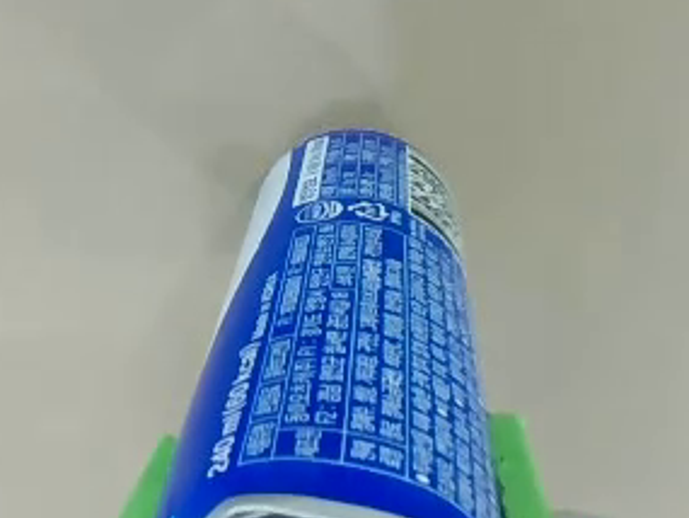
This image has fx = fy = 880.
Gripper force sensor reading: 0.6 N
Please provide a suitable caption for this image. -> Blue can between green gripper fingers
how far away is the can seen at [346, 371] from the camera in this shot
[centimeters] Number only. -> 11.6
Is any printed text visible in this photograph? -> Yes, printed text is visible.
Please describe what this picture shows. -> A blue can covered with printed text and a square code is positioned between two green gripper fingers against a plain greyish-beige background.
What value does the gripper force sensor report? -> The gripper force sensor reports 0.6 N.
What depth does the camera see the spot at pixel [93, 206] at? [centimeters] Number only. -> 23.1
